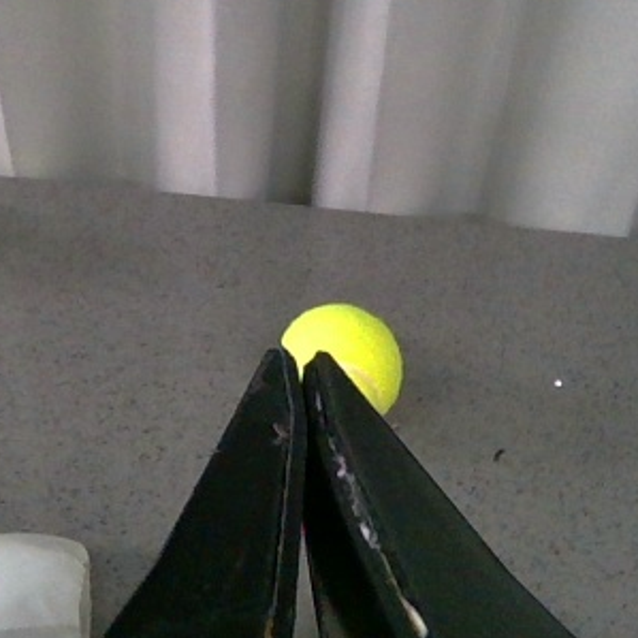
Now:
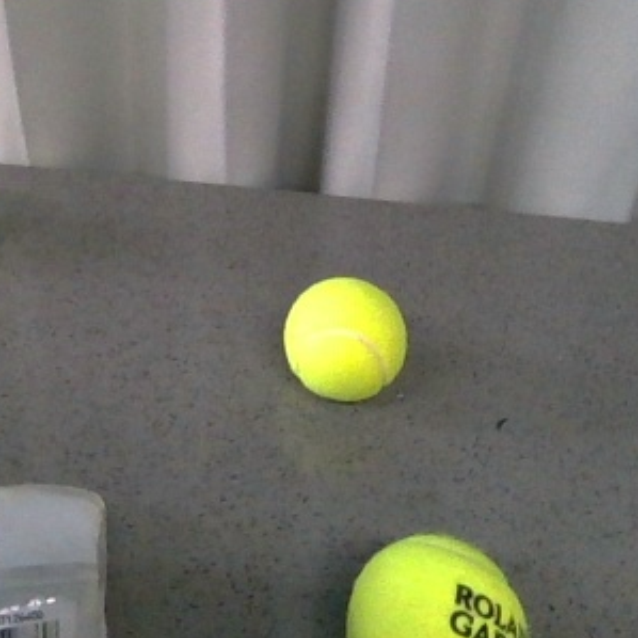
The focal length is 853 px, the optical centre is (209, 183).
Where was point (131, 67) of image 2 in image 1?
[118, 75]
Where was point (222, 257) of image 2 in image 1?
[212, 274]
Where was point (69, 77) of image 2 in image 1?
[54, 86]
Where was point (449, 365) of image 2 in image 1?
[445, 392]
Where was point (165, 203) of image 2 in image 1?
[153, 216]
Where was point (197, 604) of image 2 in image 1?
out of view
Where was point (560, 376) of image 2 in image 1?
[559, 403]
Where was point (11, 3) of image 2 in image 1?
out of view
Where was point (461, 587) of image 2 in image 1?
out of view
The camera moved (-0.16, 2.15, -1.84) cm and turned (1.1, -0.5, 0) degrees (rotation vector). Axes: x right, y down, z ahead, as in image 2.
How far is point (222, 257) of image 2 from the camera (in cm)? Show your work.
Same point in image 1: (212, 274)
Lens distortion: small
Corrected for the turn = (212, 274) rotated by (-1.1, 0.5, 0) degrees = (219, 291)
Shift in y = 291 - 257 = 34 px
Pixels from centre = 291 - 183 = 108 px
Depth = (focal length * move down - pixels from centre * move ahead) / shift = (853 * 2.15 - 108 * (-1.84)) / 34 = (1833.95 - (-198.72)) / 34 = 2032.67 / 34 = 59.8 cm
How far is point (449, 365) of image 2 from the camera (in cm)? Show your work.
Same point in image 1: (445, 392)
Lens distortion: small
Corrected for the turn = (445, 392) rotated by (-1.1, 0.5, 0) degrees = (454, 410)
Shift in y = 410 - 365 = 45 px
Pixels from centre = 410 - 183 = 227 px
Depth = (focal length * move down - pixels from centre * move ahead) / shift = (853 * 2.15 - 227 * (-1.84)) / 45 = (1833.95 - (-417.68)) / 45 = 2251.63 / 45 = 50.0 cm
